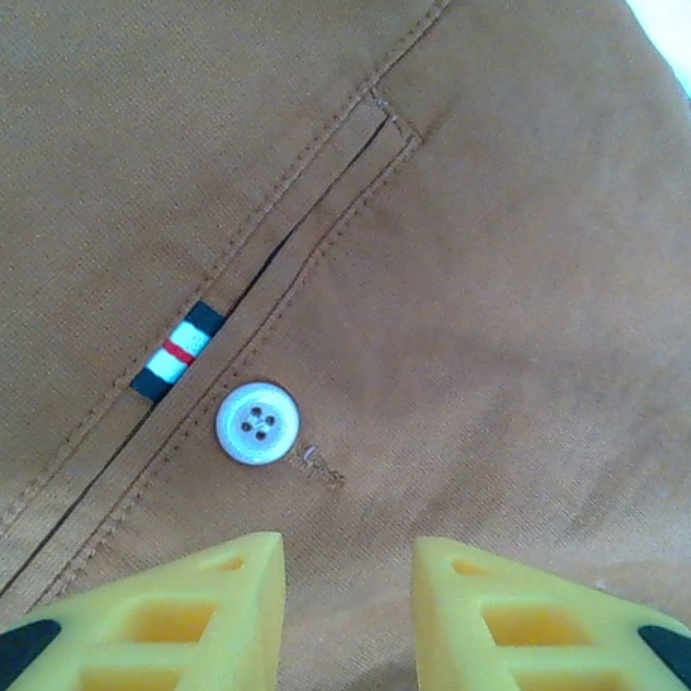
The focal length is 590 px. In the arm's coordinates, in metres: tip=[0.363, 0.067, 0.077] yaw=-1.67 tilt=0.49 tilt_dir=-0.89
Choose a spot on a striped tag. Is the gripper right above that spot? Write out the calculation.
Striped tag: at (178, 350)
Spot straight below the gripper: (265, 455)
Offset right in the image ≈ -0.021 m
Offset up in the image ≈ 0.027 m
Image right, in the arm's axes = (cos(yaw), sin(yaw)) = (cos(-1.67), sin(-1.67)) = (-0.099, -0.995)
Image up, in the arm's axes = (-sin(yaw), cos(yaw)) = (0.995, -0.099)
Move = offset right × image right + offset up × image up = -0.021 × (-0.099, -0.995) + 0.027 × (0.995, -0.099) = (0.029, 0.018) m
Goal = tip + move = (0.363, 0.067) + (0.029, 0.018) = (0.392, 0.085) m
Length of the move = √(0.029² + 0.018²) = 0.034 m
Lined up (within 0.02 m)? 0.034 ≥ 0.02, so no
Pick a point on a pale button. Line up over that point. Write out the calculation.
Pale button: at (258, 423)
Spot straight below the gripper: (265, 455)
Offset right in the image ≈ -0.002 m
Offset up in the image ≈ 0.009 m
Image right, in the arm's axes = (cos(yaw), sin(yaw)) = (cos(-1.67), sin(-1.67)) = (-0.099, -0.995)
Image up, in the arm's axes = (-sin(yaw), cos(yaw)) = (0.995, -0.099)
Move = offset right × image right + offset up × image up = -0.002 × (-0.099, -0.995) + 0.009 × (0.995, -0.099) = (0.009, 0.001) m
Goal = tip + move = (0.363, 0.067) + (0.009, 0.001) = (0.372, 0.068) m
Length of the move = √(0.009² + 0.001²) = 0.009 m
Lined up before moving (within 0.02 m)? 0.009 < 0.02, so yes
